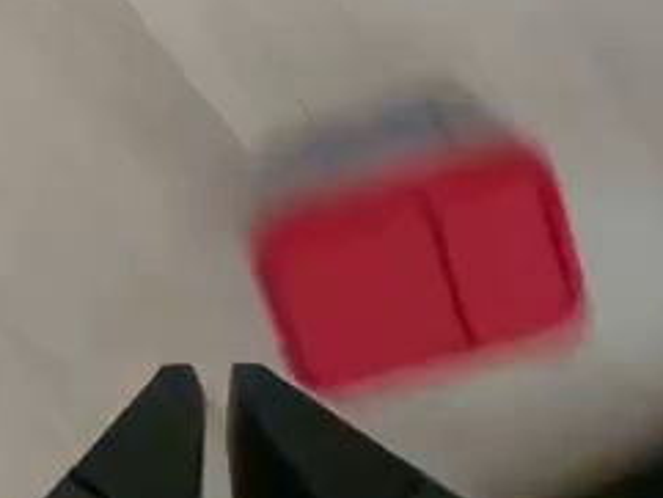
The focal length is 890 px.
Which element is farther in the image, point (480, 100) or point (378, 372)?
point (480, 100)

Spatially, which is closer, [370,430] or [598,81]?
[598,81]

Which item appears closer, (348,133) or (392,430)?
(348,133)

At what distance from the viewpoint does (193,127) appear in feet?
0.893

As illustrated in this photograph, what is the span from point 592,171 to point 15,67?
175 mm

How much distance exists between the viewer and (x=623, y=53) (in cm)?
27.3

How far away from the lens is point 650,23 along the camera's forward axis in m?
0.271

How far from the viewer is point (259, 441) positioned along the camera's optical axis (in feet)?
0.289

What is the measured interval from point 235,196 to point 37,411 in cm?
10.5

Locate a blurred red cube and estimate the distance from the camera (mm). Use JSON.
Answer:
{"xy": [416, 271], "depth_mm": 195}

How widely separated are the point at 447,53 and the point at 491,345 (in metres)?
0.105

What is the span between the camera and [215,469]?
30.7cm

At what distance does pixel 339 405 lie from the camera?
0.302 meters

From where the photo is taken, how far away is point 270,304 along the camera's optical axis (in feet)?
0.653

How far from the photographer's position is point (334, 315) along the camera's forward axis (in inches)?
7.76

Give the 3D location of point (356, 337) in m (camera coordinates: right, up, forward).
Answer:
(0.004, -0.019, 0.198)

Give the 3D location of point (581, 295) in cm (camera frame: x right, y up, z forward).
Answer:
(4.9, -0.9, 19.7)

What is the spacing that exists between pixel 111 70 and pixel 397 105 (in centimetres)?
8.6
